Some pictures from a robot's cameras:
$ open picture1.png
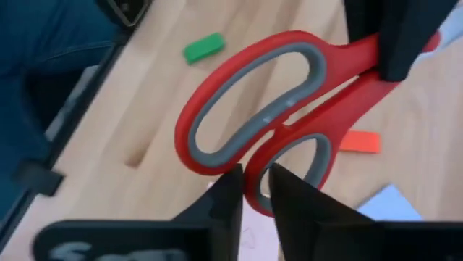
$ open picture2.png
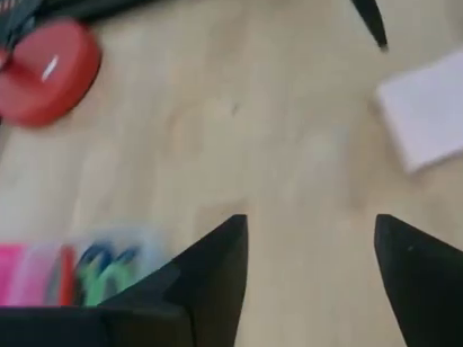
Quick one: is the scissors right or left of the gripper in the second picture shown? Left
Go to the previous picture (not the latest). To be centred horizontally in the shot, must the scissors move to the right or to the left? Left
